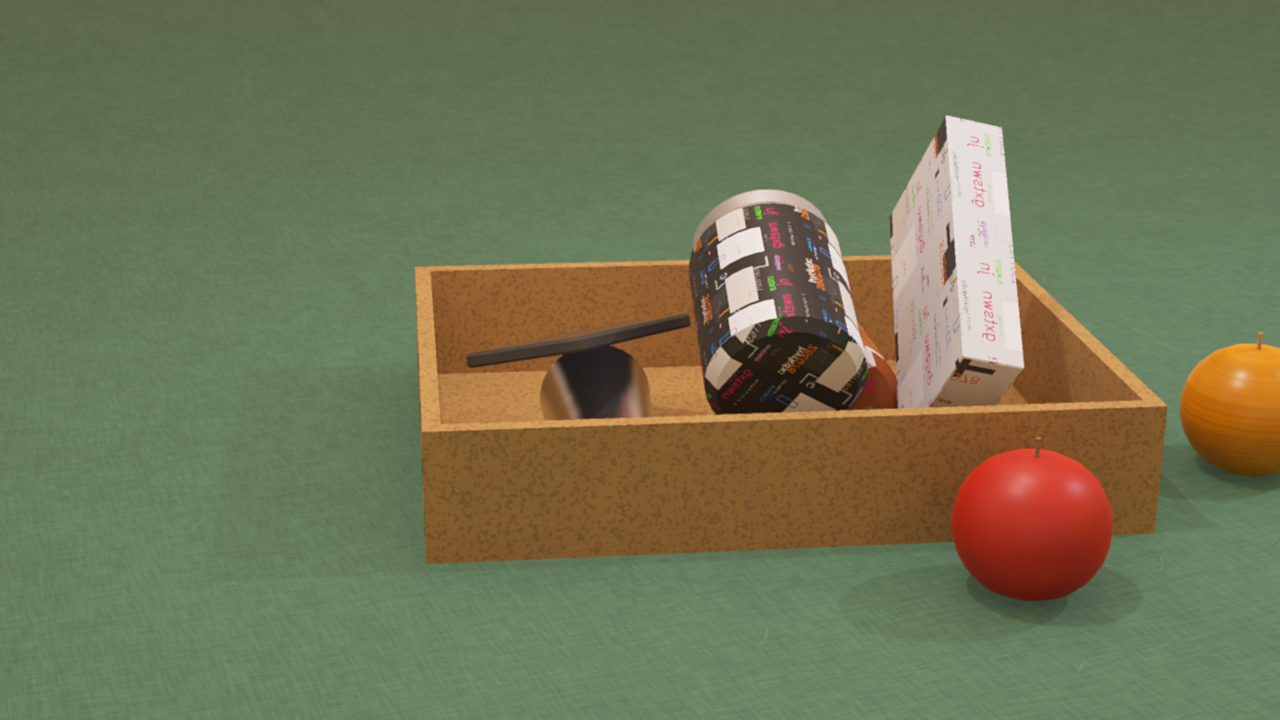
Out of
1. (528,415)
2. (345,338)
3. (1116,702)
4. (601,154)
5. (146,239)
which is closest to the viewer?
(1116,702)

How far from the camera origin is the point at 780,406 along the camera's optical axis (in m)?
1.073

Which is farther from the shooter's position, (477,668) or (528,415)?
(528,415)

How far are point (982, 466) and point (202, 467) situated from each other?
1.517ft

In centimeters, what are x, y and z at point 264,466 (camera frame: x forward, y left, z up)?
(116.5, 22.2, -6.3)

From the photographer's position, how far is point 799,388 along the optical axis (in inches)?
41.95

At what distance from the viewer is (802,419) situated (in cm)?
103.8

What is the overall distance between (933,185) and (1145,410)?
192 millimetres

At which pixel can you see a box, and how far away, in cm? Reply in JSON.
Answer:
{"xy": [955, 274], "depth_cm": 109.1}

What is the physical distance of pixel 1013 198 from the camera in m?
1.781

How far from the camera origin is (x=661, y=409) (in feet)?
4.110

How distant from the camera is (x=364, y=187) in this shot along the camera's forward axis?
1.797 metres

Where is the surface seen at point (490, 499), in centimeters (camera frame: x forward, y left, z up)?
(103.1, 7.8, -7.3)

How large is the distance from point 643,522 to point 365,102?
1.204m

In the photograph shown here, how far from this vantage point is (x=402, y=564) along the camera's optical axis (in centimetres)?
103.8

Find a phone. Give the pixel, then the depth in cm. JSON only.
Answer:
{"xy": [577, 341], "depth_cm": 106.4}

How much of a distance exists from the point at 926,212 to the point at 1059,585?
0.277 meters

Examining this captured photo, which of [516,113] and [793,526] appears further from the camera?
[516,113]

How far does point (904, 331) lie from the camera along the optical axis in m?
1.163
